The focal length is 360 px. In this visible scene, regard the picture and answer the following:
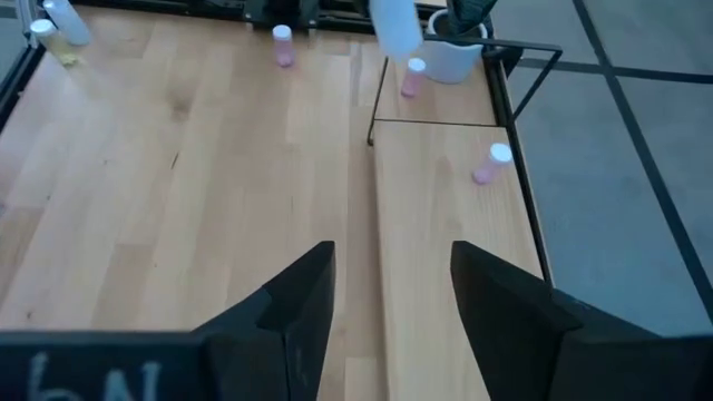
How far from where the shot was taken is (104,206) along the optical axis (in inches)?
17.98

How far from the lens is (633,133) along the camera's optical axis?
5.984 ft

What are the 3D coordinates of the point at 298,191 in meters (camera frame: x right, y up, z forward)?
(-0.077, 0.006, 0.497)

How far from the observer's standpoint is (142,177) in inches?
18.92

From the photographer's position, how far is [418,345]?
1.242ft

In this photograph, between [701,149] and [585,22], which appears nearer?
[701,149]

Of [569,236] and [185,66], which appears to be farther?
[569,236]

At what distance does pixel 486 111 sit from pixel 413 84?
0.135 meters

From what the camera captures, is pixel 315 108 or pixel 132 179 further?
pixel 315 108

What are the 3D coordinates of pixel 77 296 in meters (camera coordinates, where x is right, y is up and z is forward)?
(-0.316, -0.116, 0.406)

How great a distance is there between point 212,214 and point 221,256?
6.0cm

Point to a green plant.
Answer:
(470, 13)

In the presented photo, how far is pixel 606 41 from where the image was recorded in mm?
2135

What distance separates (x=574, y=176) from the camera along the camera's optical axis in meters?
1.651

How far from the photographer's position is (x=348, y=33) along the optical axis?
2.134 ft

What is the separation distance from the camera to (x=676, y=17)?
233.1cm

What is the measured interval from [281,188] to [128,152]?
0.719 ft

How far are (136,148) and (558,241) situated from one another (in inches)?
61.08
